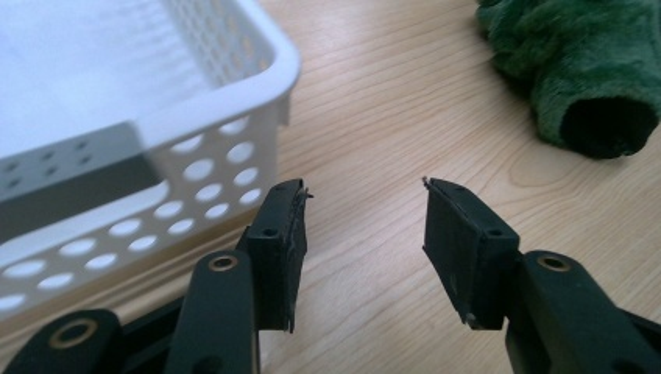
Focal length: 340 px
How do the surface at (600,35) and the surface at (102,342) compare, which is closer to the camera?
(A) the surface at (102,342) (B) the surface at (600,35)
(A)
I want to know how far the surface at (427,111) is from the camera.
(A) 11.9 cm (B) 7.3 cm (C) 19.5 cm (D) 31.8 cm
(C)
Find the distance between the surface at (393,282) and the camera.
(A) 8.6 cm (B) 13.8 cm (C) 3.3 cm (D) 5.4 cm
(B)
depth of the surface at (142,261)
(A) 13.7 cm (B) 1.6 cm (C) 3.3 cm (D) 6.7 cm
(A)
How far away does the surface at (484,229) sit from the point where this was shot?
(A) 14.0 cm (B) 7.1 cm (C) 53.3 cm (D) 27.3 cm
(B)
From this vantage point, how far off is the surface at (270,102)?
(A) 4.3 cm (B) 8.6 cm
(B)
